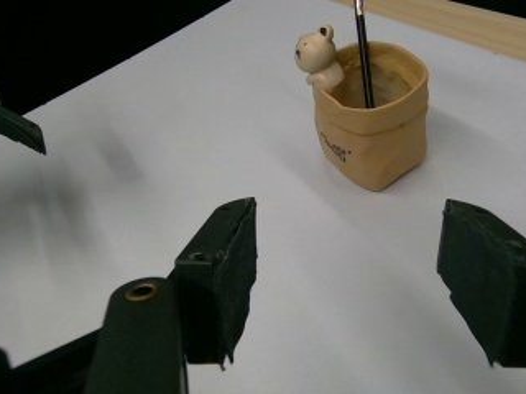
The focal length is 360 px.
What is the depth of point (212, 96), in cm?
39.0
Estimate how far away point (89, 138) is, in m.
0.398
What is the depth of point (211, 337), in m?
0.069
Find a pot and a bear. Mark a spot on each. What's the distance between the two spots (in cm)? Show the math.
Pot: pixel (372, 123), depth ≈ 21.1 cm
Bear: pixel (319, 54), depth ≈ 21.8 cm
Offset in the image plane ≈ 5.4 cm
Depth offset = 21.8 - 21.1 = 0.7 cm
Distance = √(offset in the image plane² + depth offset²) = √(5.4² + 0.7²) = 5.4 cm
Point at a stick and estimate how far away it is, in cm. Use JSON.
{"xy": [364, 51], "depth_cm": 23.4}
